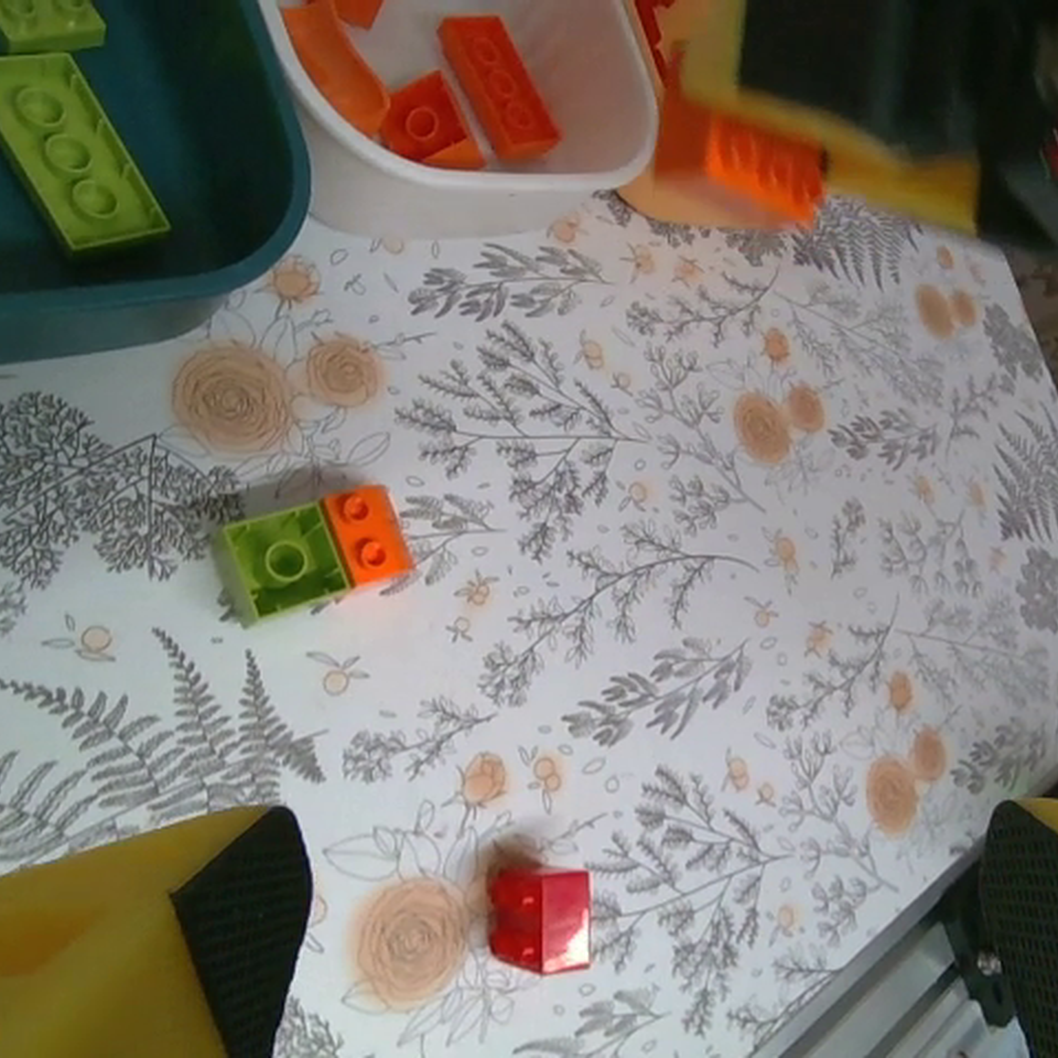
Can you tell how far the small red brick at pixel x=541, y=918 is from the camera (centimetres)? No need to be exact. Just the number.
28

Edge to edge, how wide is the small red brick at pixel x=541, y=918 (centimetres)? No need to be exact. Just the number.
4

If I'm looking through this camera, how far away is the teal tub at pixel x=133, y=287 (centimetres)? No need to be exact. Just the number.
22

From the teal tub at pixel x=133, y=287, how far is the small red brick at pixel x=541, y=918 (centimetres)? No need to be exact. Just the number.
22

